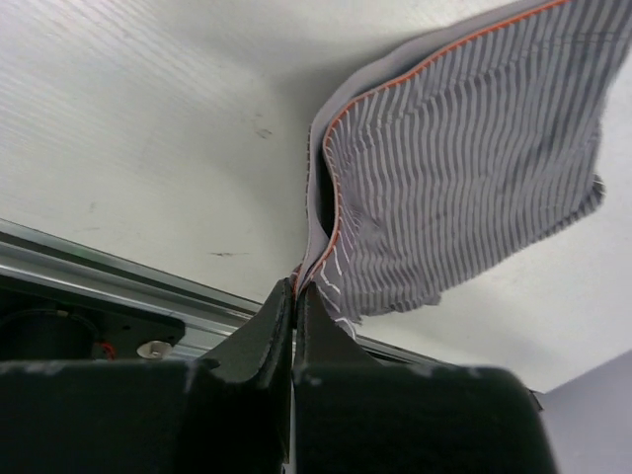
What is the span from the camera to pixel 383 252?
0.309m

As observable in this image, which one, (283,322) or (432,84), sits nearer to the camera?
(283,322)

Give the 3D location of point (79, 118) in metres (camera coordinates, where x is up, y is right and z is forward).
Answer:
(0.064, -0.123, 0.202)

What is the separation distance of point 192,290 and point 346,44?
21.9cm

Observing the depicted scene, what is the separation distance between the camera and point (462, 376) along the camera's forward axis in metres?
0.032

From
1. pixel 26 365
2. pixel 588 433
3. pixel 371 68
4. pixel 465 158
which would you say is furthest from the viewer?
pixel 588 433

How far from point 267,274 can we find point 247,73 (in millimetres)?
166

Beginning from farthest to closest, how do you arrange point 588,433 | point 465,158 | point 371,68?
point 588,433
point 465,158
point 371,68

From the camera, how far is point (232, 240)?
0.288 metres

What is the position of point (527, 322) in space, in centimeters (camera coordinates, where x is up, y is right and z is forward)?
(-10.8, 28.5, 51.4)

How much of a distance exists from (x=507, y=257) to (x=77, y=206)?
0.364 m

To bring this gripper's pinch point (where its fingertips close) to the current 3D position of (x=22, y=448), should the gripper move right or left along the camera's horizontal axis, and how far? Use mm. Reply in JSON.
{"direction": "left", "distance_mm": 17}

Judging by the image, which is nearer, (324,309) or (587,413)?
(324,309)

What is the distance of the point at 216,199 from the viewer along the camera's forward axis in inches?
10.17

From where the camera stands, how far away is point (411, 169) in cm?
26.8

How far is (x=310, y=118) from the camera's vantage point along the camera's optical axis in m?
0.232

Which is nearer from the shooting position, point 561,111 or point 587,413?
point 561,111

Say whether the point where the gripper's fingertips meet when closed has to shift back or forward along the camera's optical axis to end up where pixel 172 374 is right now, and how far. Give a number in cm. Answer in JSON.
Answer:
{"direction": "back", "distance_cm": 11.7}

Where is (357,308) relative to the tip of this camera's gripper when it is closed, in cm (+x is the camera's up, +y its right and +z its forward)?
(-4.1, 4.3, 19.0)

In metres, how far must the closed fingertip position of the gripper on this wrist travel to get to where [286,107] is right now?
0.121

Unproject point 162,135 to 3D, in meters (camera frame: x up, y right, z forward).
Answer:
(0.060, -0.086, 0.219)

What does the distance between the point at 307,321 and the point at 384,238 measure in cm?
20.9

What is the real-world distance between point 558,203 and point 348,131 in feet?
0.700

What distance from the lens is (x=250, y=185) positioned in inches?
10.10

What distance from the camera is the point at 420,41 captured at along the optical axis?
21.2 cm

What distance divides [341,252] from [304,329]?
0.198 metres

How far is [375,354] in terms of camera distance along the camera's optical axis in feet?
1.589
